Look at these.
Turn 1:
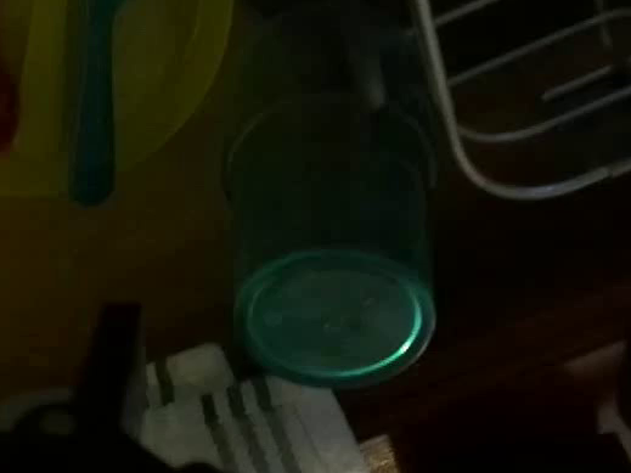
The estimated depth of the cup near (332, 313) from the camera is 271 mm.
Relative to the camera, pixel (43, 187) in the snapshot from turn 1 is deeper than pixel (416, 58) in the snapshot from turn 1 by 101 mm.
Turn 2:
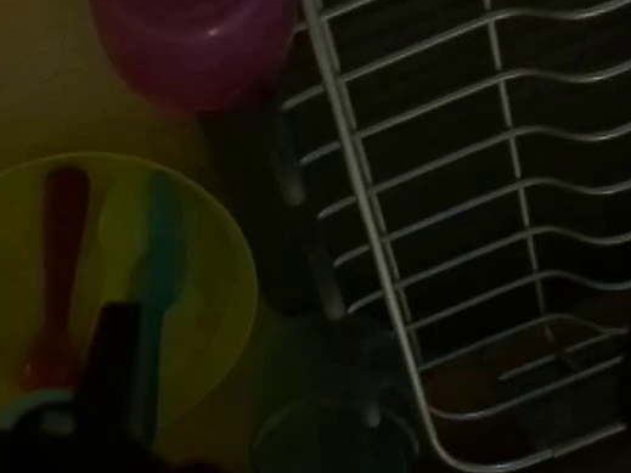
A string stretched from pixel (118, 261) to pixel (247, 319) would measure 80 mm.
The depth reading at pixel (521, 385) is 505 mm.
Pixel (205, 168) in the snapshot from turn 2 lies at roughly 457 mm from the camera.
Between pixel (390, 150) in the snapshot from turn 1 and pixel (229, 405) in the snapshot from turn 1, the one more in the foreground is pixel (390, 150) in the snapshot from turn 1.
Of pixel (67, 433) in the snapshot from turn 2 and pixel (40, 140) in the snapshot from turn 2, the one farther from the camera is pixel (40, 140) in the snapshot from turn 2.
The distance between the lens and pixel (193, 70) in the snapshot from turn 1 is 404 mm.
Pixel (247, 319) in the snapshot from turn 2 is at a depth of 497 mm.
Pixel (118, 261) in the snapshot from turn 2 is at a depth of 467 mm.
